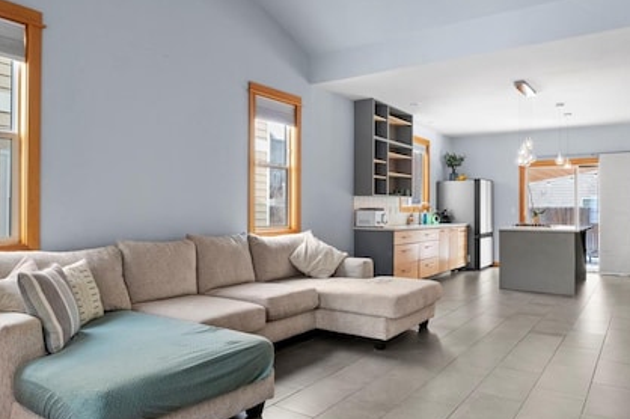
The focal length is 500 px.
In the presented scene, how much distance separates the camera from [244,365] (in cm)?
255

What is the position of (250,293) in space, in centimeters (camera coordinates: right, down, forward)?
(-51, 66, 396)

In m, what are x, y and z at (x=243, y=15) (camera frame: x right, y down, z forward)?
(-0.74, -1.99, 5.14)

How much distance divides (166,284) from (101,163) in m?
1.04

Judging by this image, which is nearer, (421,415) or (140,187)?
(421,415)

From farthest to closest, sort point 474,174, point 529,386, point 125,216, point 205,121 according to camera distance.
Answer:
1. point 474,174
2. point 205,121
3. point 125,216
4. point 529,386

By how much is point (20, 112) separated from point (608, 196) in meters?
9.01

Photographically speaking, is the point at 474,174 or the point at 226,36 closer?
the point at 226,36

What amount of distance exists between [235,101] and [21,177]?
7.36 ft

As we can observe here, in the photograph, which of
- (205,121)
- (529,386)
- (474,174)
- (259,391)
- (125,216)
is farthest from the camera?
(474,174)

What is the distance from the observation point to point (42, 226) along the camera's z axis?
11.1ft

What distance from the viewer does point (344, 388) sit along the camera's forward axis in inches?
127

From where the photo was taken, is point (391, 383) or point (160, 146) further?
point (160, 146)

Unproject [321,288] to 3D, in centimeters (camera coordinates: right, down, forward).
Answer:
(6, 69, 438)

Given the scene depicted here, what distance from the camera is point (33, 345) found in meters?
2.33

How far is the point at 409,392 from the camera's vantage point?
3163mm

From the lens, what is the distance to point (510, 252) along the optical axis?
23.3 ft

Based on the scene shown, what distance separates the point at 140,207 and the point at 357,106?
380 centimetres

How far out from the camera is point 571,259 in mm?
6608

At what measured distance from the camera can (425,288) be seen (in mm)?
4524

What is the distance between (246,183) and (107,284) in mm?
2083

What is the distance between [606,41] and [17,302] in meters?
4.98

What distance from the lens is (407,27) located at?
5.21 m
